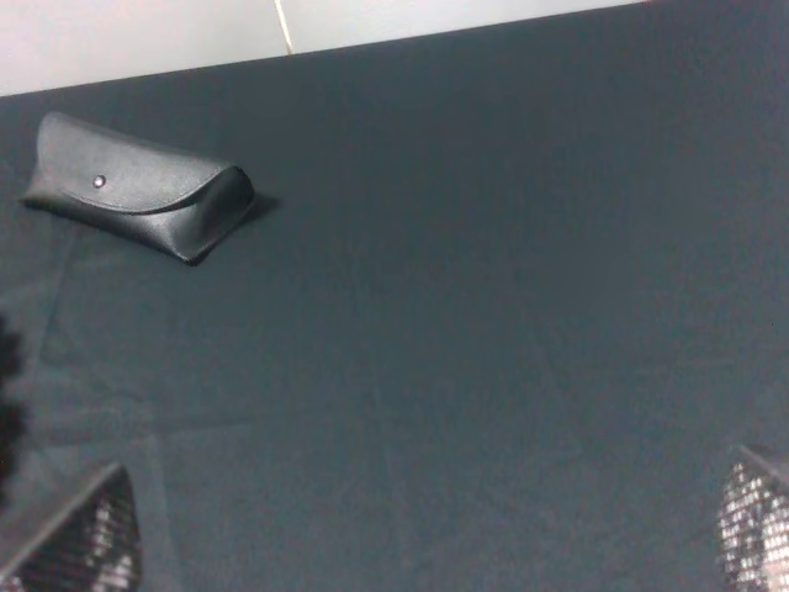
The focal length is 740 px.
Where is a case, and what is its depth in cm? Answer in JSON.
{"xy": [137, 188], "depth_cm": 48.4}
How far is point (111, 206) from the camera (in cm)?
48.7
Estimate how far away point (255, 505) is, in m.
0.374
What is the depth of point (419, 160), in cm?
53.4
